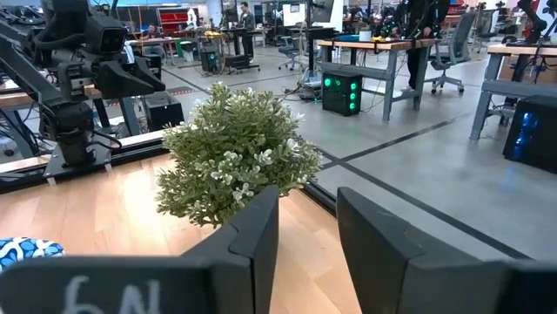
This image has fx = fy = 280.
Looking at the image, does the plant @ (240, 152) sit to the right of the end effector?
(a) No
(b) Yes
(a) No
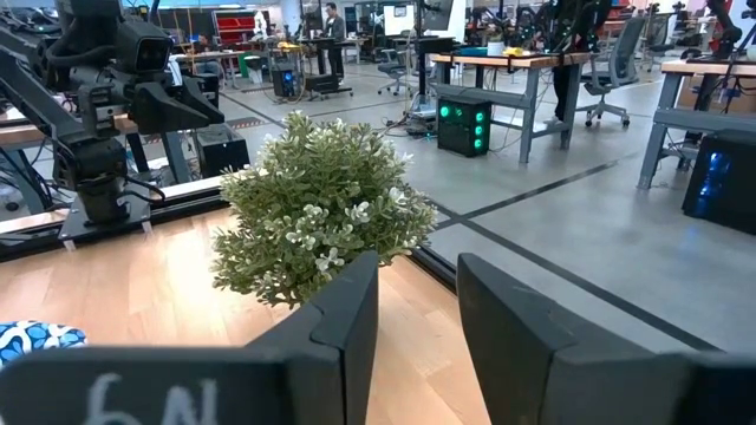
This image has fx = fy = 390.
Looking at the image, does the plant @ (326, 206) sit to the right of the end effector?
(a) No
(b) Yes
(a) No
